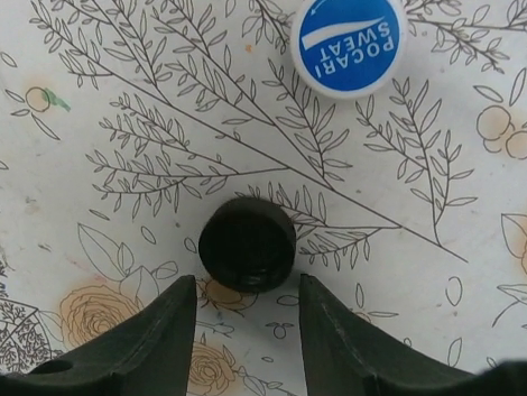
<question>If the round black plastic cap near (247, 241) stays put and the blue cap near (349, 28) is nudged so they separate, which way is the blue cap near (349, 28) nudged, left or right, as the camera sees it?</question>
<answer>Right.</answer>
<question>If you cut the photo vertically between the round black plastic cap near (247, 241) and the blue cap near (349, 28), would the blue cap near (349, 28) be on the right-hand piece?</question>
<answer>Yes.</answer>
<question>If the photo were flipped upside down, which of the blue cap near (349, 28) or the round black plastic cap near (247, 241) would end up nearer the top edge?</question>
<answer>The round black plastic cap.</answer>
